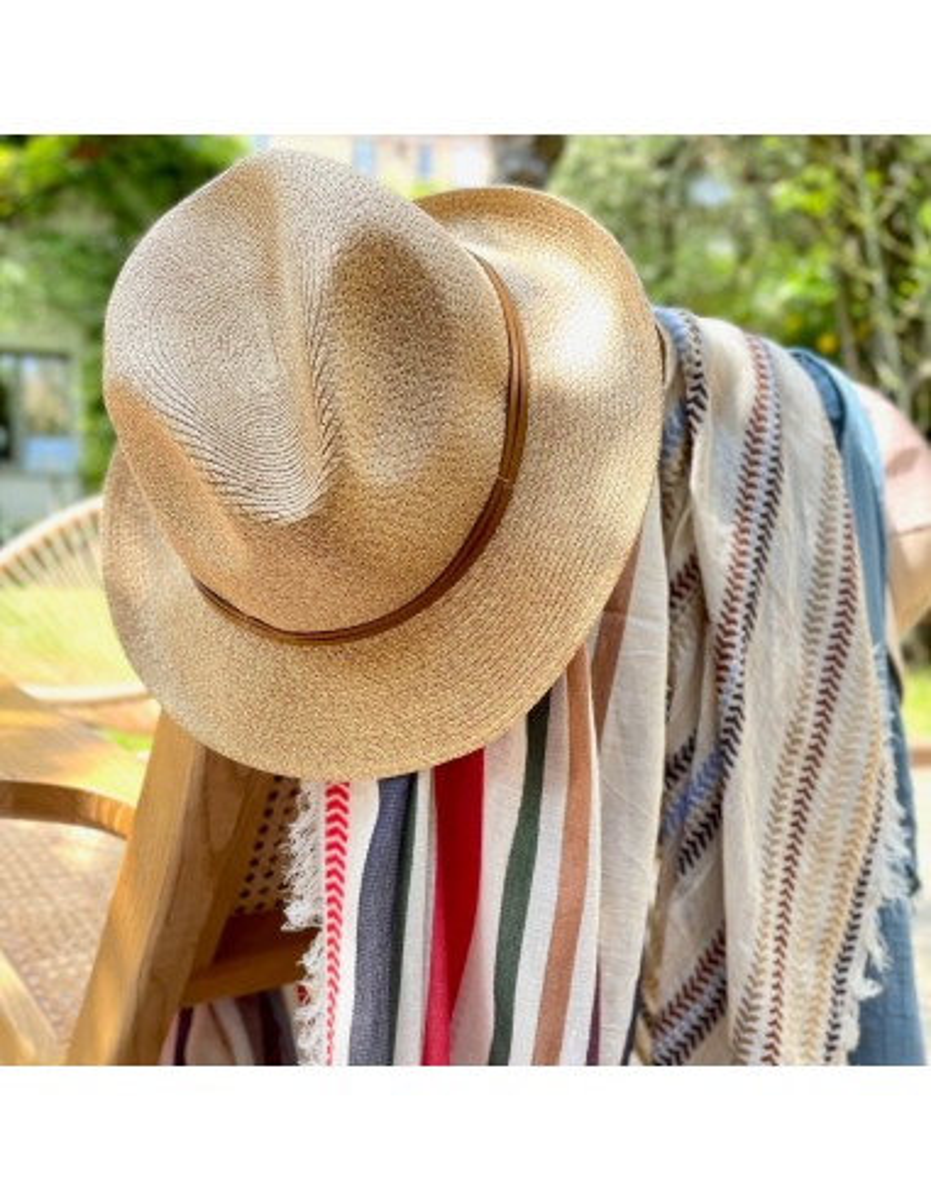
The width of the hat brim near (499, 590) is 29.2 centimeters.
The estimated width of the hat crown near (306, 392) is 18.3 centimeters.
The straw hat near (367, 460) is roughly 28.3 centimeters across.
